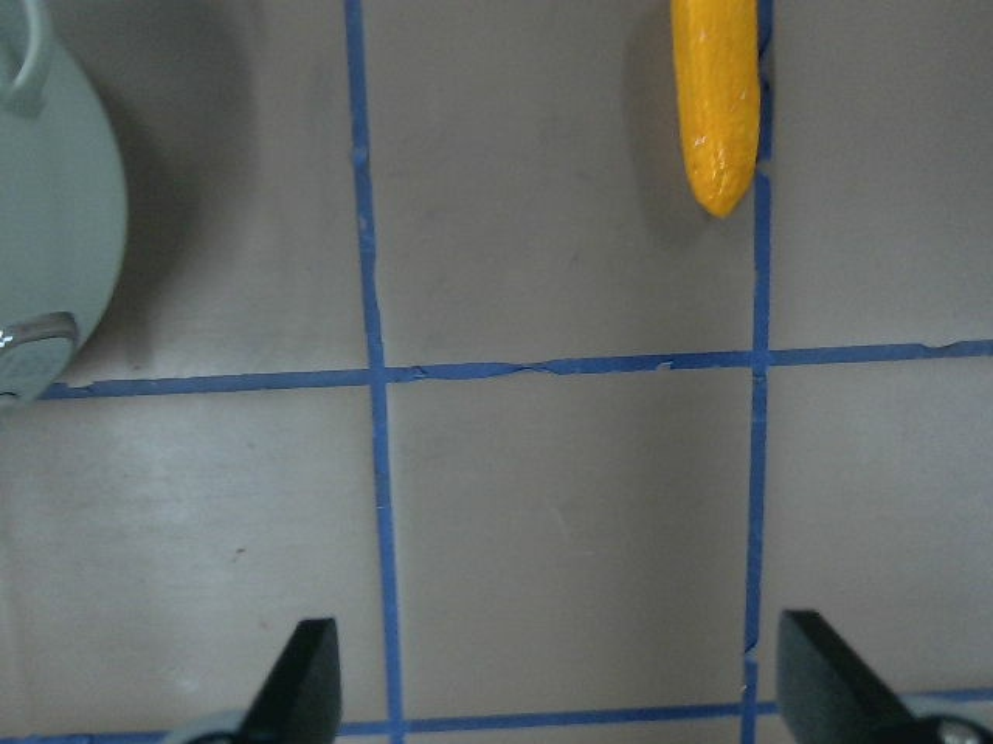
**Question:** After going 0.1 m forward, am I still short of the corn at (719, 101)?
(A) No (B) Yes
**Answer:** (B) Yes

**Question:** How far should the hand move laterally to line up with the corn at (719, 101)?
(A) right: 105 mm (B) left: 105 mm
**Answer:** (A) right: 105 mm

